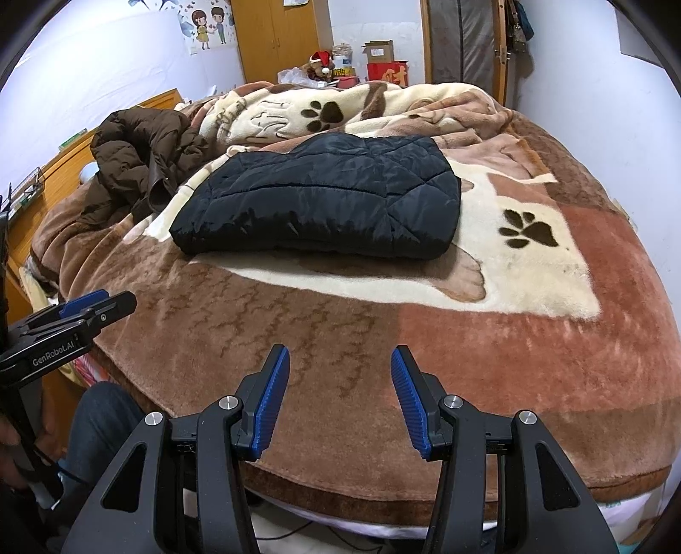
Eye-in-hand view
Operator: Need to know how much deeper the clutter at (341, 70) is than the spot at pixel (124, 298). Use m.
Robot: 1.762 metres
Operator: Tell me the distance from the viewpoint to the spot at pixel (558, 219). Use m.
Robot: 0.361 metres
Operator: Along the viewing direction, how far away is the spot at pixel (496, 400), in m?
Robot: 0.216 metres
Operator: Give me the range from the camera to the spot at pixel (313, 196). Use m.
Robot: 0.346 metres
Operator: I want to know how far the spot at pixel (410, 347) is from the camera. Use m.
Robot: 0.283 metres
